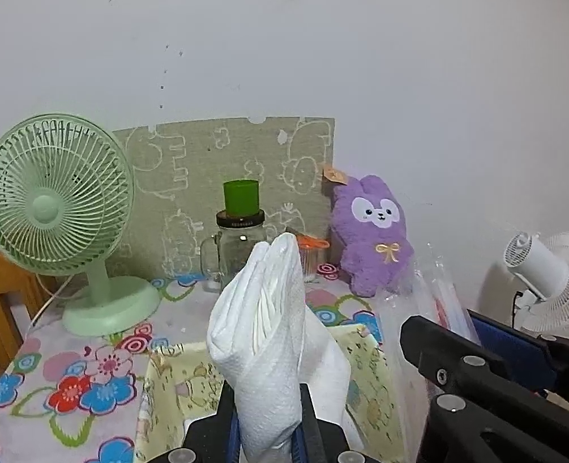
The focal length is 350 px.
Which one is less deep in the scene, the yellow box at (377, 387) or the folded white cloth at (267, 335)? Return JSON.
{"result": "folded white cloth"}
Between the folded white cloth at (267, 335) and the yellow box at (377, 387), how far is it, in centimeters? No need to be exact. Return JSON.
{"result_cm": 20}
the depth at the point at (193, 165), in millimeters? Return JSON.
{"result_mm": 594}
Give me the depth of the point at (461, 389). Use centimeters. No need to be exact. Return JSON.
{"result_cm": 8}
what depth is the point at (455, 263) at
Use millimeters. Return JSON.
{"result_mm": 769}
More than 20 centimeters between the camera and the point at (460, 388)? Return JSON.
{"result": false}
